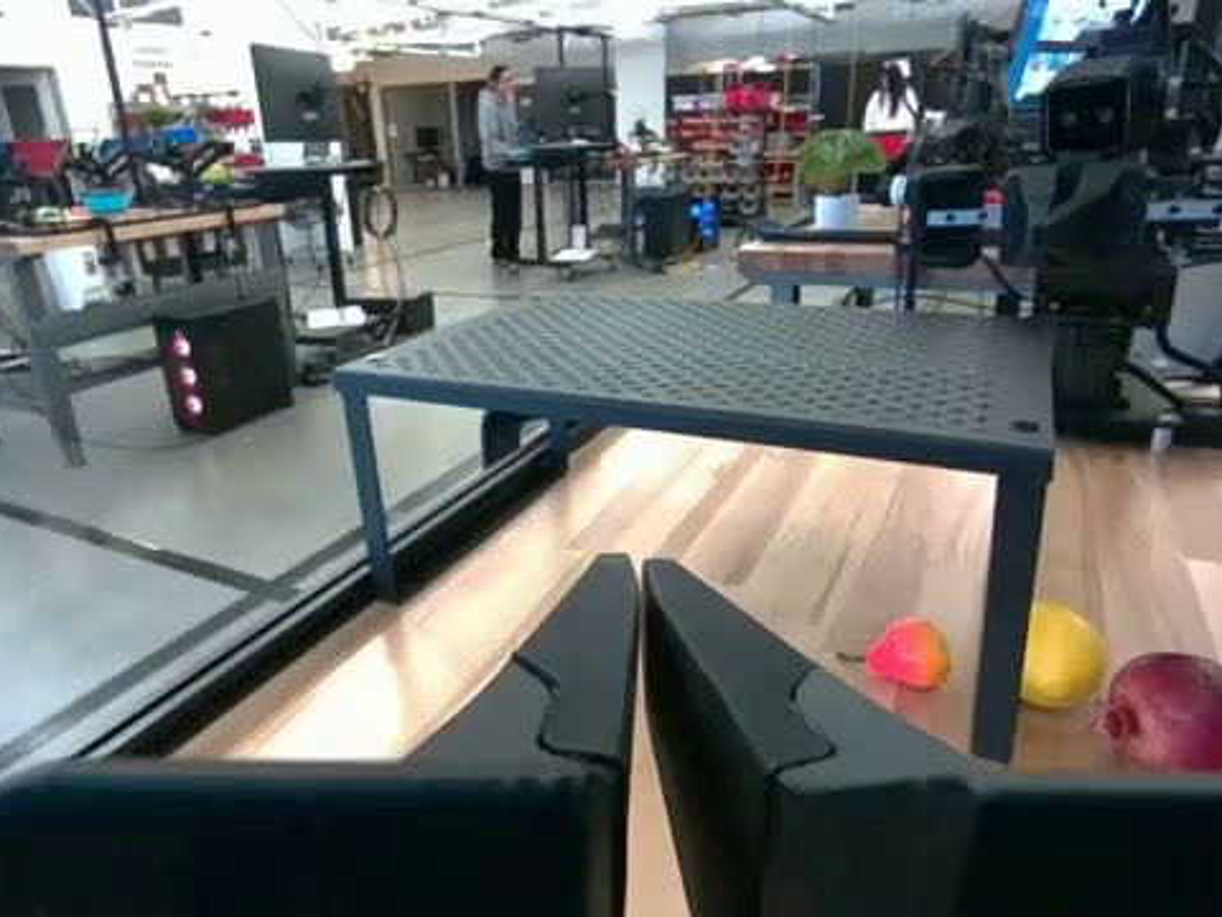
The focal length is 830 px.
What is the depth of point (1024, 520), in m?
0.294
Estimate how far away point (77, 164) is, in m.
2.264
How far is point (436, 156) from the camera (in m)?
4.175
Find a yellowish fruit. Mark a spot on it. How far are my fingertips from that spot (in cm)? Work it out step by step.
Where the fingertips would meet: pixel (643, 609), depth ≈ 11.0 cm
Yellowish fruit: pixel (1065, 661), depth ≈ 35.2 cm
Ahead = object depth − fingertip depth = 35.2 − 11.0 = 24.2 cm
Right of the fingertips ≈ 20.5 cm
Down from the fingertips ≈ 6.5 cm
Distance = √(ahead² + right² + down²) = √(24.2² + 20.5² + 6.5²) = 32.4 cm
